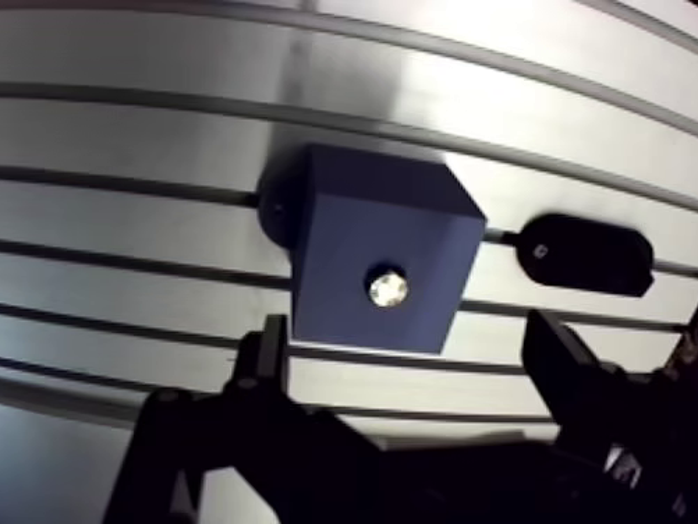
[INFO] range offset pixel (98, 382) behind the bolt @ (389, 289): 11 cm
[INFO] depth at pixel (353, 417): 37 cm
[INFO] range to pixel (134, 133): 26 cm
